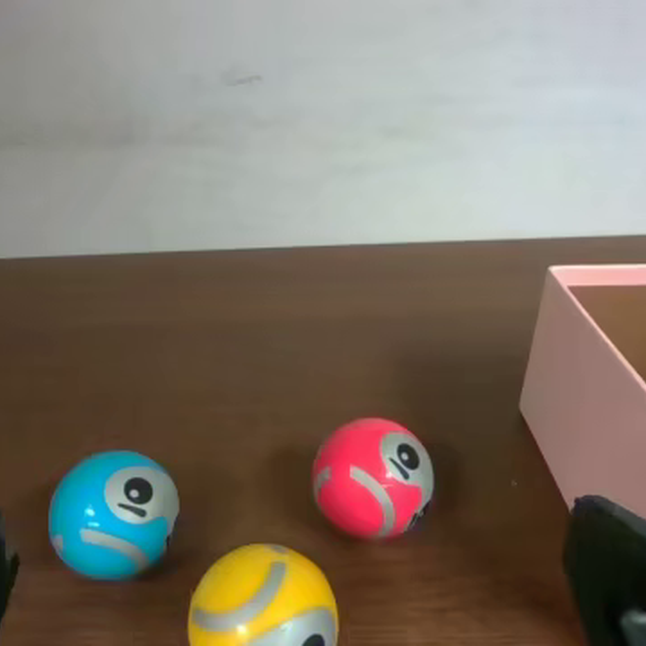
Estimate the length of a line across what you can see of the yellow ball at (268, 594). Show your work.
True size ~ 5.3 cm
Opposite edges: (194, 594), (332, 594)
Size in the image = 332 - 194 = 138 px
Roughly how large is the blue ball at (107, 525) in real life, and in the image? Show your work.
True size ~ 5.6 cm
Opposite edges: (91, 577), (132, 453)
Size in the image = sqrt((132 - 91)**2 + (577 - 453)**2) = 131 px
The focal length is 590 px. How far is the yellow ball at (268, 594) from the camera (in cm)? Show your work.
Depth = focal length * true size / size in the image = 590 * 5.3 / 138 = 22.7 cm
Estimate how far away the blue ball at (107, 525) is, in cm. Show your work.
Depth = focal length * true size / size in the image = 590 * 5.6 / 131 = 25.2 cm
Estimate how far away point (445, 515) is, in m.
0.311
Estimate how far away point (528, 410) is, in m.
0.369
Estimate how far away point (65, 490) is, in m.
0.257
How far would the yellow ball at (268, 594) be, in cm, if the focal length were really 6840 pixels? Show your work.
Depth = focal length * true size / size in the image = 6840 * 5.3 / 138 = 262.7 cm
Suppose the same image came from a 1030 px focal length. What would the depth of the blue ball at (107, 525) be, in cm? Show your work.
Depth = focal length * true size / size in the image = 1030 * 5.6 / 131 = 44.0 cm
